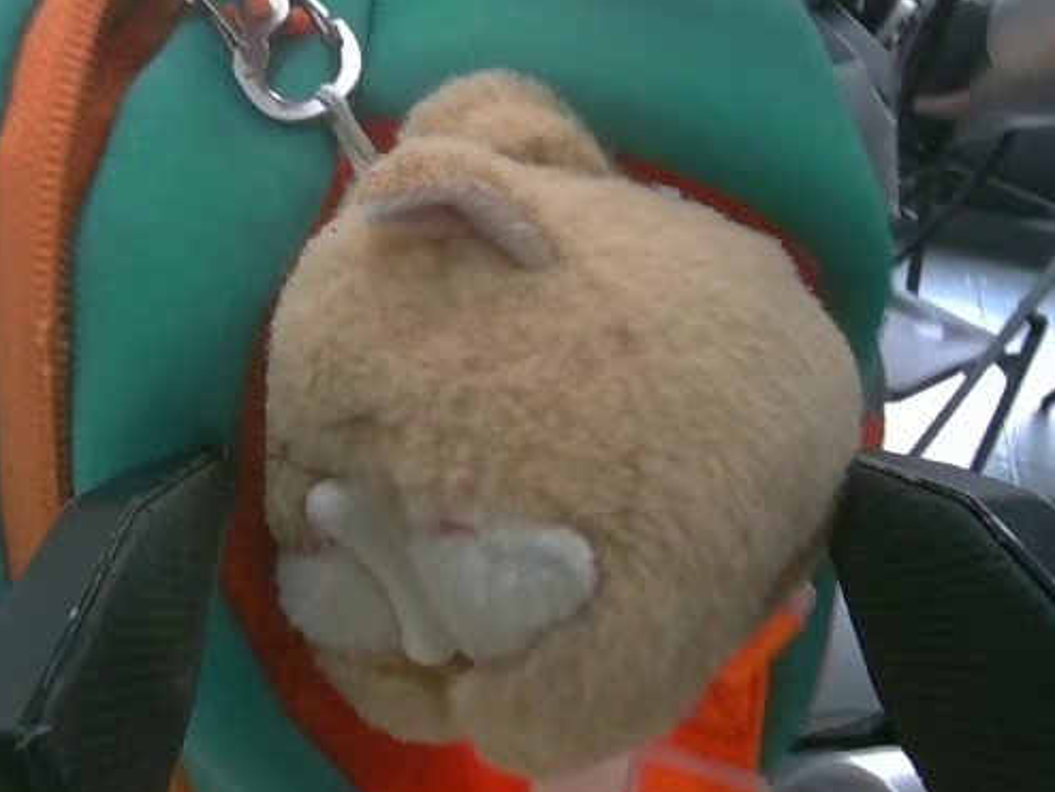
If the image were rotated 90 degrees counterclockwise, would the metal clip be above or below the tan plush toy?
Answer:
below
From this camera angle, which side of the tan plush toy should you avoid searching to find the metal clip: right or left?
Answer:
right
